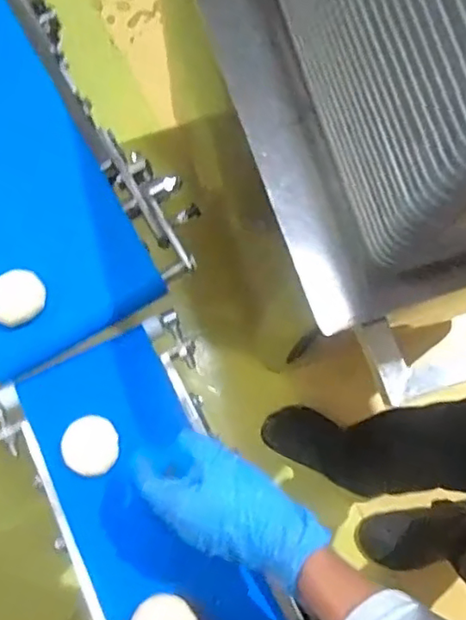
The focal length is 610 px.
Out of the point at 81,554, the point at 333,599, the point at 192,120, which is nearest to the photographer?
the point at 333,599

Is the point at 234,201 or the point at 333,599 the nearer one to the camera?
the point at 333,599

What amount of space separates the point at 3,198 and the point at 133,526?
14.50 inches

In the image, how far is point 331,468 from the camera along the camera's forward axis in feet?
4.03

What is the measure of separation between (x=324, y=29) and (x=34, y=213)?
14.12 inches

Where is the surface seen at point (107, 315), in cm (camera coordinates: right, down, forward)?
(-13.1, 0.6, 63.0)

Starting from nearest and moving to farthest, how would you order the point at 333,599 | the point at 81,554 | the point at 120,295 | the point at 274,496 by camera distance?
the point at 333,599 < the point at 274,496 < the point at 81,554 < the point at 120,295

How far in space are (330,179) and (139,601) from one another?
0.42 metres

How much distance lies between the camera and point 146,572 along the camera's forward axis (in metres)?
0.56

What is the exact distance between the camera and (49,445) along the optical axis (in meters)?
0.59

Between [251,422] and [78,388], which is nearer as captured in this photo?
[78,388]

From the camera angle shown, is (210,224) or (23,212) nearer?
(23,212)

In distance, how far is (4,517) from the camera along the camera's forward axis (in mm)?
1191

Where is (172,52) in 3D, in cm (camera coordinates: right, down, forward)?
(-11.0, -46.5, 112.1)

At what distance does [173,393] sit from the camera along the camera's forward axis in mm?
616

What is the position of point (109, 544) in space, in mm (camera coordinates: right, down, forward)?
(-117, 222, 567)

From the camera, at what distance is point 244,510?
44.6cm

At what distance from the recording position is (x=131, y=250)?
640 millimetres

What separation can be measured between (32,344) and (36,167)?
193mm

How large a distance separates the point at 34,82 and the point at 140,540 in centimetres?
50.4

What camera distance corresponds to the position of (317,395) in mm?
1309

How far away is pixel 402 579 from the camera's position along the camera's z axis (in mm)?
1211

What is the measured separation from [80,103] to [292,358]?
76.1 centimetres
